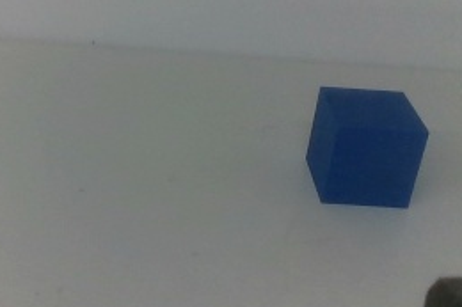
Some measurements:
- Would the blue cube seen at <368, 130> appear on the right or left if this photo were shown mirrored? Format: JSON
- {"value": "left"}
- Of two statements, 'the blue cube seen at <368, 130> is left of the centre' and 'the blue cube seen at <368, 130> is right of the centre', which is false, the second or the first? Format: JSON
- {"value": "the first"}
